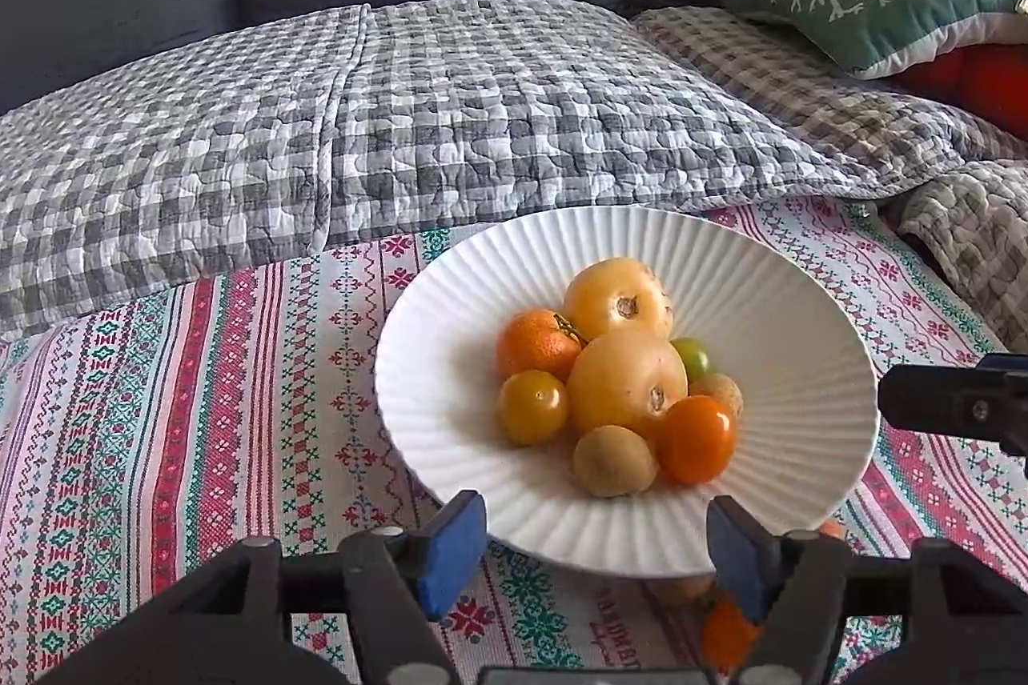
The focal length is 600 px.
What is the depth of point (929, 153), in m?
0.402
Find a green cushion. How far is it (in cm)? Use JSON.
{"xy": [883, 0], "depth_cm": 43.8}
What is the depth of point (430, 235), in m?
0.347
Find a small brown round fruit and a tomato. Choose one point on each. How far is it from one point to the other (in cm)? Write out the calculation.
Small brown round fruit: at (616, 462), depth ≈ 20.9 cm
Tomato: at (696, 434), depth ≈ 21.6 cm
Gap in the image plane ≈ 3.1 cm
Depth gap = 21.6 − 20.9 = 0.7 cm
Total distance = √(gap in the image plane² + depth gap²) = √(3.1² + 0.7²) = 3.2 cm
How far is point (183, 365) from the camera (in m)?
0.268
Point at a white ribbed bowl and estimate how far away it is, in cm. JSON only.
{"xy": [772, 329], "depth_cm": 28.4}
